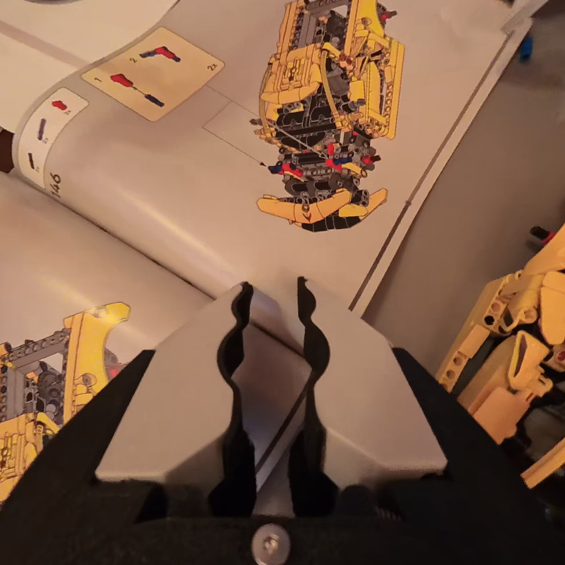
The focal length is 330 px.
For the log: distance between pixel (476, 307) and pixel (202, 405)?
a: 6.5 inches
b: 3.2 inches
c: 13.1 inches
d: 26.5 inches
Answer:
a
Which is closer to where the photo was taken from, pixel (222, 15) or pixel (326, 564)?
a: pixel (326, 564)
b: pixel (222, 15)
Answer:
a
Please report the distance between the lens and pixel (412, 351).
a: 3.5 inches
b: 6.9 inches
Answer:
b
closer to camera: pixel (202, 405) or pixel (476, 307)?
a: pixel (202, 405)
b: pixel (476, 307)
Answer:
a
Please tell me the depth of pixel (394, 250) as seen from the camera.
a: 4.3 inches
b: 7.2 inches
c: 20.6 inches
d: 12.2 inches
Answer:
b
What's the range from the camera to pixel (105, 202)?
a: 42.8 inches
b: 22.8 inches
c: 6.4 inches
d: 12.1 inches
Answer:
c
